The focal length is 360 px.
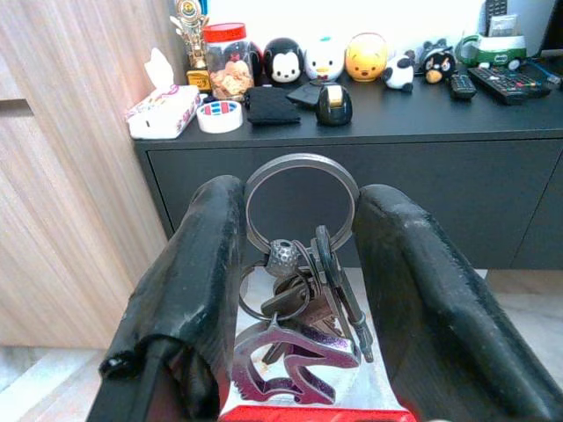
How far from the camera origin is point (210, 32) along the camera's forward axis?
76.7 centimetres

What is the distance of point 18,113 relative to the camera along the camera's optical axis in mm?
484

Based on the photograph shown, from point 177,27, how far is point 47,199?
1.850ft

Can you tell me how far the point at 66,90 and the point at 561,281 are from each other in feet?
4.23

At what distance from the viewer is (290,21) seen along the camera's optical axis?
917 millimetres

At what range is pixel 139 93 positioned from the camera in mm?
735

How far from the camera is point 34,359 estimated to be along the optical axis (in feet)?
3.17

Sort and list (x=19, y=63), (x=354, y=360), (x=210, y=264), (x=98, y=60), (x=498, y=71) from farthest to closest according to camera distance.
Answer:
(x=498, y=71) → (x=98, y=60) → (x=19, y=63) → (x=354, y=360) → (x=210, y=264)

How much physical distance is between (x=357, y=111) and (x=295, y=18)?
35.1 cm

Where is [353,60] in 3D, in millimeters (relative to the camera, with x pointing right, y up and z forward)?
(175, 352, 866)

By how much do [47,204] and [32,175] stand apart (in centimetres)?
5.8

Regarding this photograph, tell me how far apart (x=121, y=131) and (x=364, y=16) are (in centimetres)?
65.2

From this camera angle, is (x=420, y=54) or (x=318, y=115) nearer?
(x=318, y=115)

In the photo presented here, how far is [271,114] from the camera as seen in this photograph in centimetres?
71.5

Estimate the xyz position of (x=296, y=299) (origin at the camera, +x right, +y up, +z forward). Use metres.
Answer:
(0.005, -0.028, 0.104)

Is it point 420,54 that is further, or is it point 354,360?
point 420,54

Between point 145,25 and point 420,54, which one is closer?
point 145,25

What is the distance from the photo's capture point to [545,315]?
3.074 feet

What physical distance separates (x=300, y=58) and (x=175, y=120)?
1.253ft

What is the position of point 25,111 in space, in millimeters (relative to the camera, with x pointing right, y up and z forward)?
(-344, 126, 481)

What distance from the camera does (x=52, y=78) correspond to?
50.7 centimetres

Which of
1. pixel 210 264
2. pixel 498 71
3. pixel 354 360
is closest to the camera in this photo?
pixel 210 264

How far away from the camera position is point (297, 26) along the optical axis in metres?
0.92
